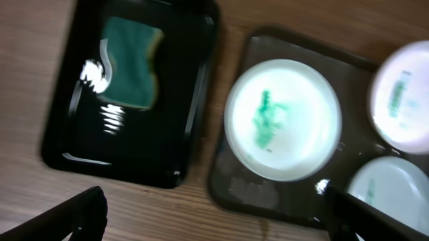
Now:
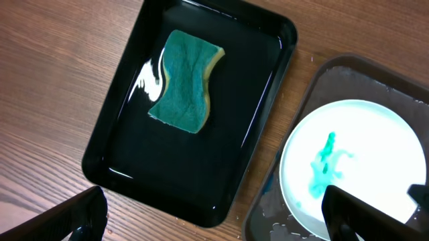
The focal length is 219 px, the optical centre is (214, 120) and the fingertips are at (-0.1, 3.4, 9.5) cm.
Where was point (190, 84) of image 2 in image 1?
[133, 64]
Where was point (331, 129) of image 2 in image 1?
[265, 88]
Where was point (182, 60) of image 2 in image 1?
[123, 44]
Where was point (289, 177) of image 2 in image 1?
[237, 135]
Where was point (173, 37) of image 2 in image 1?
[111, 24]
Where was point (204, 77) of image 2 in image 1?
[146, 57]
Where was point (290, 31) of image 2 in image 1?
[212, 8]
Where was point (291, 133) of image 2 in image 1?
[231, 95]
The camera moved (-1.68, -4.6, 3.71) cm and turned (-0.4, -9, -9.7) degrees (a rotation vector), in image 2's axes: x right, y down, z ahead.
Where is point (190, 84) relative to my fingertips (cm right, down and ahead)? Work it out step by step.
Same point in image 1: (133, 64)
Lens distortion: small
With the camera's turn undone = (133, 64) rotated by (0.4, 9, 9.7) degrees = (180, 55)
Parallax in y = 55 - 84 = -29 px
Pixels from centre = 55 - 120 = -65 px
Depth = (focal length * move down - pixels from centre * move ahead) / parallax = (219 * (-4.6) - (-65) * 3.71) / (-29) = (-1007.4 - (-241.15)) / (-29) = -766.25 / (-29) = 26.4 cm
Right of the camera = (x - centre x) * depth / focal length = (190 - 214) * 26.4 / 219 = -2.9 cm
Down from the camera = (y - centre y) * depth / focal length = (84 - 120) * 26.4 / 219 = -4.3 cm
Offset = (right, down, depth) - fingertips = (-2.9, -4.3, 26.4) - (-0.1, 3.4, 9.5) = (-2.8, -7.7, 16.9) cm
Would the fingertips close on that exact spot? no
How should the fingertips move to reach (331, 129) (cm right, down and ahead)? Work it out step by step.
Same point in image 1: (265, 88)
Lens distortion: small
With the camera's turn undone = (265, 88) rotated by (0.4, 9, 9.7) degrees = (308, 97)
Parallax in y = 97 - 129 = -32 px
Pixels from centre = 97 - 120 = -23 px
Depth = (focal length * move down - pixels from centre * move ahead) / parallax = (219 * (-4.6) - (-23) * 3.71) / (-32) = (-1007.4 - (-85.33)) / (-32) = -922.07 / (-32) = 28.8 cm
Right of the camera = (x - centre x) * depth / focal length = (331 - 214) * 28.8 / 219 = 15.4 cm
Down from the camera = (y - centre y) * depth / focal length = (129 - 120) * 28.8 / 219 = 1.2 cm
Offset = (right, down, depth) - fingertips = (15.4, 1.2, 28.8) - (-0.1, 3.4, 9.5) = (15.5, -2.2, 19.3) cm
Would the fingertips close on that exact spot? no
